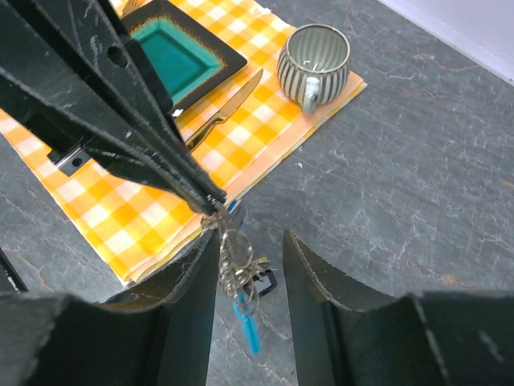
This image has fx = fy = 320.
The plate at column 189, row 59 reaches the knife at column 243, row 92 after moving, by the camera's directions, 84 millimeters right, 56 millimeters down and 13 millimeters back.
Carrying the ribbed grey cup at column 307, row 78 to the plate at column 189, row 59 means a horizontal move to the left in the frame.
